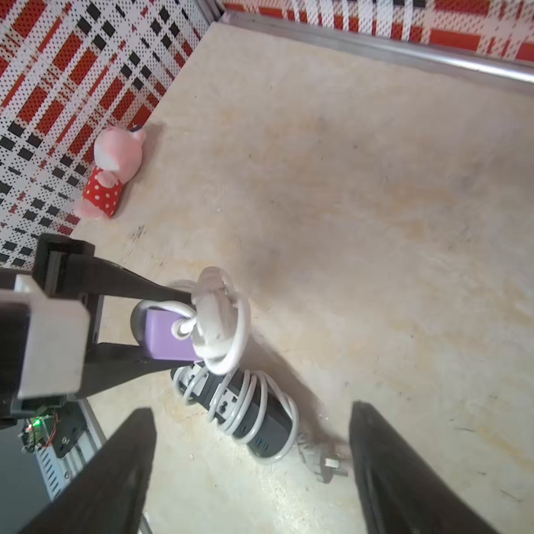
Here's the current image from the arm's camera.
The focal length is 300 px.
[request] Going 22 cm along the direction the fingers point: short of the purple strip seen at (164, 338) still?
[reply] No
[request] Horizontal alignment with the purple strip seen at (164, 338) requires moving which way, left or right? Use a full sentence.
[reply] Measured against the claw, the purple strip seen at (164, 338) lies left.
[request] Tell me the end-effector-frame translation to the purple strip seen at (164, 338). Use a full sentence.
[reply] Measured from the fingertips in the gripper's frame, the purple strip seen at (164, 338) lies 5.9 cm left, 4.7 cm down and 9.9 cm forward.
